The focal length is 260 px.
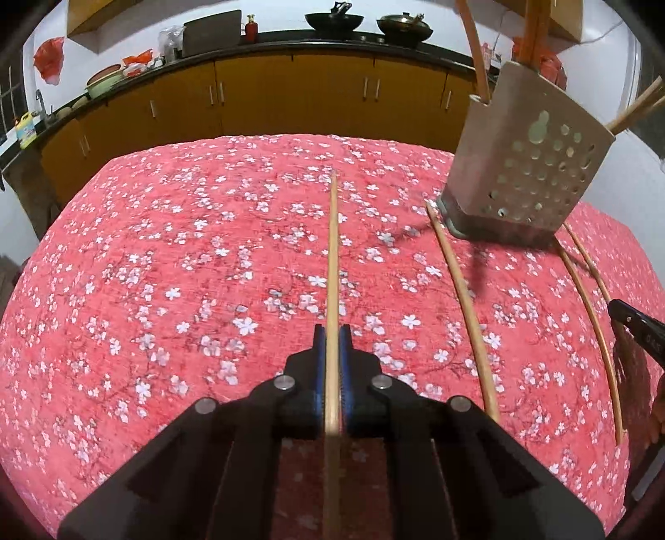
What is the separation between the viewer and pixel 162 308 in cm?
13.3

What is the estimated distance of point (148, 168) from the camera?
24.6cm

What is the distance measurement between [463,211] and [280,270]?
143mm

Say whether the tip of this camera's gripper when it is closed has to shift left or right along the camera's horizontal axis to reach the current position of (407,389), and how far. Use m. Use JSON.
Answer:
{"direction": "right", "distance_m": 0.024}

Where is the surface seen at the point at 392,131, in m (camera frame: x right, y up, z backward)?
(0.322, 0.744, -1.186)

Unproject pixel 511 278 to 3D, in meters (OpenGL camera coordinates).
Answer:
(0.142, -0.006, -0.166)

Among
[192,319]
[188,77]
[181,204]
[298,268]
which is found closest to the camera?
[192,319]

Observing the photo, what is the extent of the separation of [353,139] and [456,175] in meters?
0.161

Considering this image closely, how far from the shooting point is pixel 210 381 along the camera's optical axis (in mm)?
111

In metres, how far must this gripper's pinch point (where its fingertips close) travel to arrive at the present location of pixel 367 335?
0.020

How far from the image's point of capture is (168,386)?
0.346 ft

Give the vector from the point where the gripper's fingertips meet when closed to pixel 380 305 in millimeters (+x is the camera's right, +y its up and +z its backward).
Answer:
(29, 15, -17)

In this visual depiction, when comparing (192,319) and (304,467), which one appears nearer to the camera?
(304,467)

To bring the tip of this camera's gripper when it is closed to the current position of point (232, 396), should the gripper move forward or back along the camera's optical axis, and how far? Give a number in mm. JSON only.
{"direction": "back", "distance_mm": 23}

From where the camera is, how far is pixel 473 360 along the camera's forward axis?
0.125 m

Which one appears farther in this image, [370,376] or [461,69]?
[461,69]

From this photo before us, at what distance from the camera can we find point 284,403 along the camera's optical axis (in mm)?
67

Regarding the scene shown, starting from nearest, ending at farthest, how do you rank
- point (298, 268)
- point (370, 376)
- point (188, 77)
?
point (370, 376) < point (298, 268) < point (188, 77)

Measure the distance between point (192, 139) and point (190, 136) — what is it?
0.021 m

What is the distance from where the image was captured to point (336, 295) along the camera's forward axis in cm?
14.1

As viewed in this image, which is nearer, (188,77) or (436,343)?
(436,343)

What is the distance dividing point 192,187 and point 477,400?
286 millimetres

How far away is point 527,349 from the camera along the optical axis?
5.02 inches

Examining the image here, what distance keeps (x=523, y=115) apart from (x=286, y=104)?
1250mm

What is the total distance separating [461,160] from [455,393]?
0.167 meters

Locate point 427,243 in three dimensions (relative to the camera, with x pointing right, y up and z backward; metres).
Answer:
(0.073, 0.021, -0.183)

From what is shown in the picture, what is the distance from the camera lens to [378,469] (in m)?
0.090
